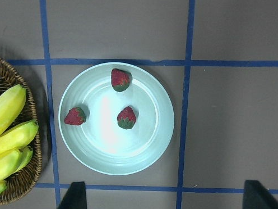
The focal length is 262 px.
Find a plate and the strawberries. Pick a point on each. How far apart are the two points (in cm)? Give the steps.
Plate: pixel (106, 144), depth ~ 47.5 cm
Strawberries: pixel (125, 117), depth ~ 43.1 cm
Difference across the image ~ 6.1 cm
Depth difference = 47.5 - 43.1 = 4.4 cm
Distance = sqrt(difference across the image**2 + depth difference**2) = sqrt(6.1**2 + 4.4**2) = 7.5 cm
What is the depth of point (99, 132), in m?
0.470
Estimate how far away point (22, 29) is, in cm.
43.4
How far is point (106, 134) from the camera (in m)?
0.471
